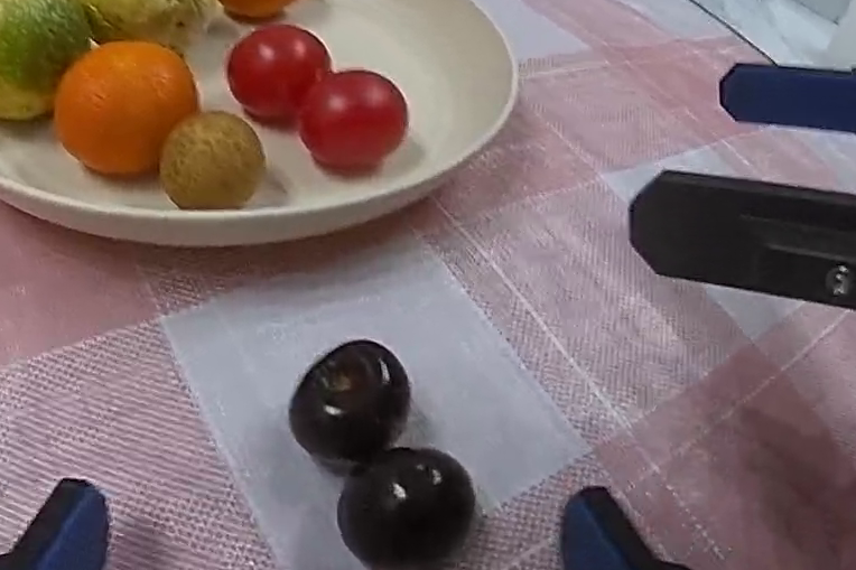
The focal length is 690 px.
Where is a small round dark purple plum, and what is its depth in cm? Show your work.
Location: (346, 413)
Edges: (298, 441), (403, 368)
Apparent size = √((403 − 298)² + (441 − 368)²) = 128 px
Physical size ≈ 2.5 cm
Depth = focal length × physical size ÷ apparent size = 690 × 2.5 ÷ 128 = 13.5 cm
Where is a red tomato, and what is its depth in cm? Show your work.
Location: (352, 115)
Edges: (299, 120), (408, 120)
Apparent size = 408 − 299 = 109 px
Physical size ≈ 3.1 cm
Depth = focal length × physical size ÷ apparent size = 690 × 3.1 ÷ 109 = 19.6 cm
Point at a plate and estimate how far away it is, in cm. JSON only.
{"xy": [383, 13], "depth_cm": 26.4}
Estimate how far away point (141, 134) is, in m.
0.17
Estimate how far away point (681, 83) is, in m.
0.28
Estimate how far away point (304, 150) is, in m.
0.20
